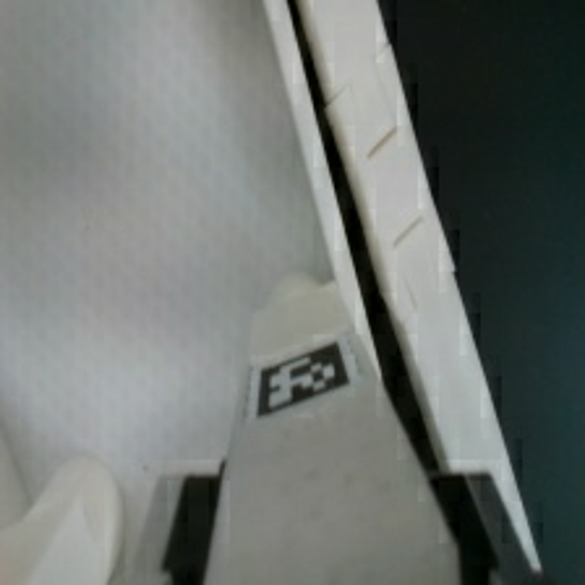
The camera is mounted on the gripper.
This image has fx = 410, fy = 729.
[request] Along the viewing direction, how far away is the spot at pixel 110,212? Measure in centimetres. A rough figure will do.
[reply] Somewhere near 16 centimetres.
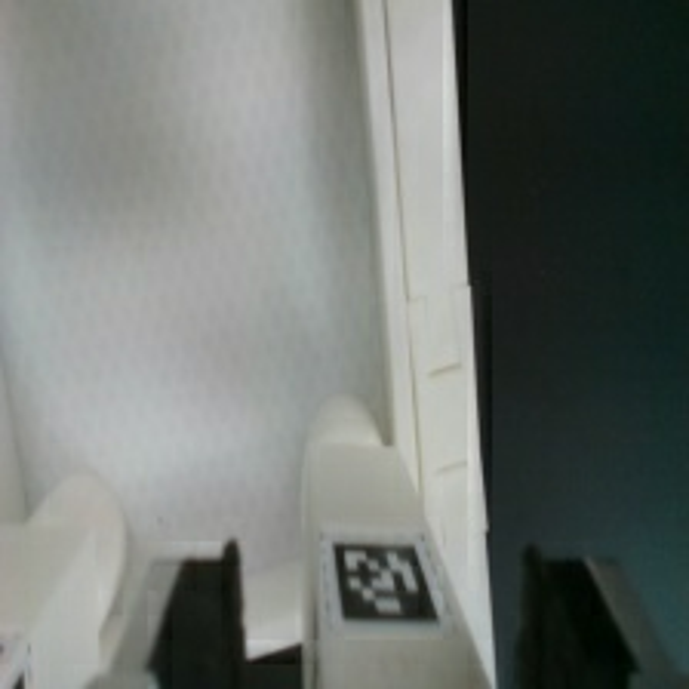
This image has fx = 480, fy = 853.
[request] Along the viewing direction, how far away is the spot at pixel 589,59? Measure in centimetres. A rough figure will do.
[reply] Somewhere near 19 centimetres.
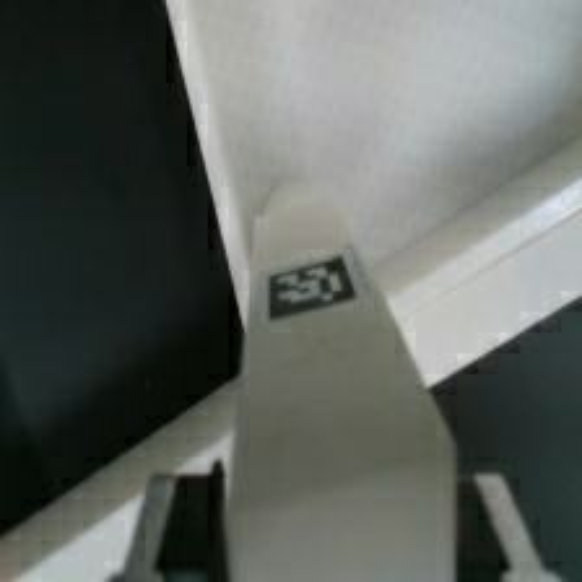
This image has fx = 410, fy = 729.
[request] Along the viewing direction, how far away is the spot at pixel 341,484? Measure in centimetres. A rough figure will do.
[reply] Somewhere near 7 centimetres.
